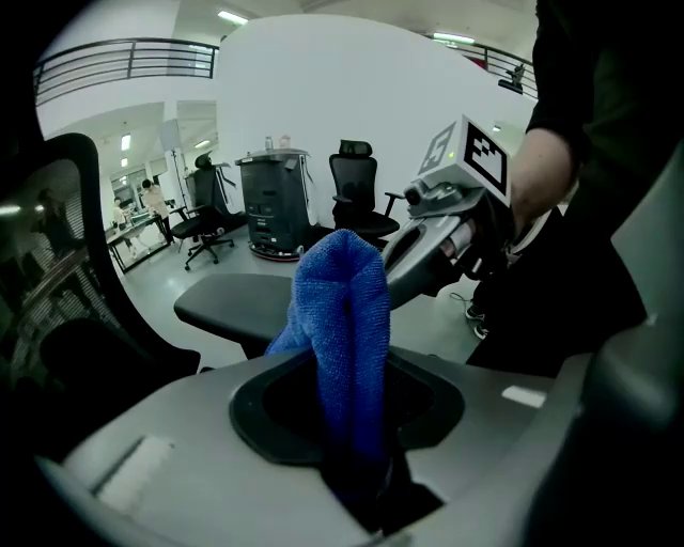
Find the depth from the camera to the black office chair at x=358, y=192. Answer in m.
1.507m
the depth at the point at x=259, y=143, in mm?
1720mm
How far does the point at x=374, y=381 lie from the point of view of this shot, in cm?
7.7cm
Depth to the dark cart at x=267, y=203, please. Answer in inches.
52.2in
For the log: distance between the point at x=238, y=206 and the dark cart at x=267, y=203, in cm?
150.4cm
